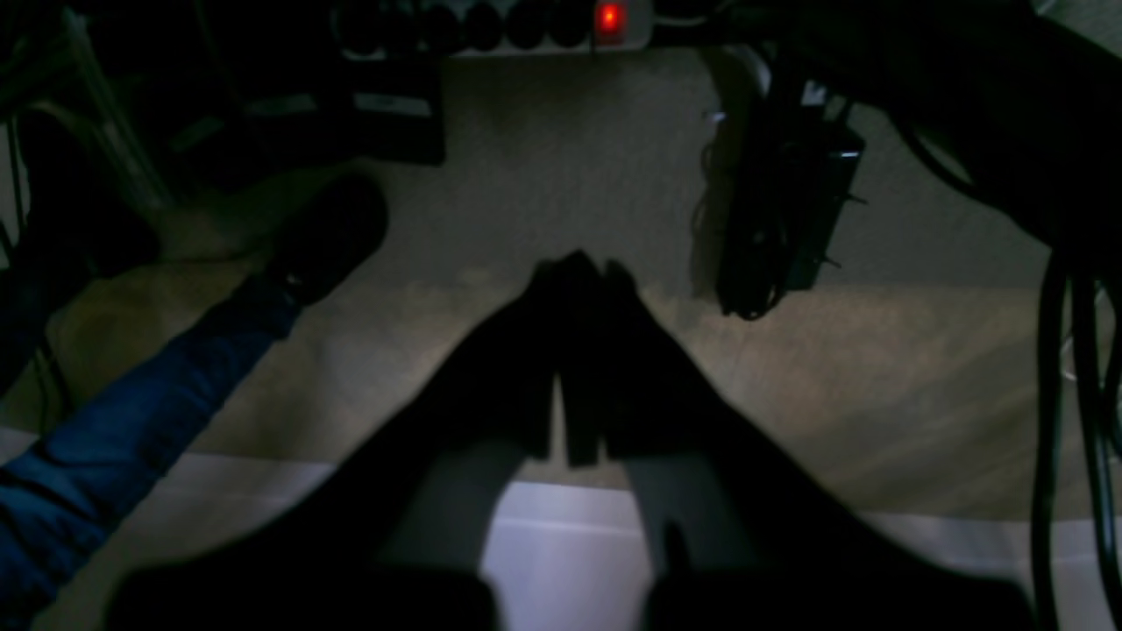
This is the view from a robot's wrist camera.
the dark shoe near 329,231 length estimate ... 19.0cm
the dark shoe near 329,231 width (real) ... 10.7cm
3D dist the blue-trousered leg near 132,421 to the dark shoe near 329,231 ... 29.8cm
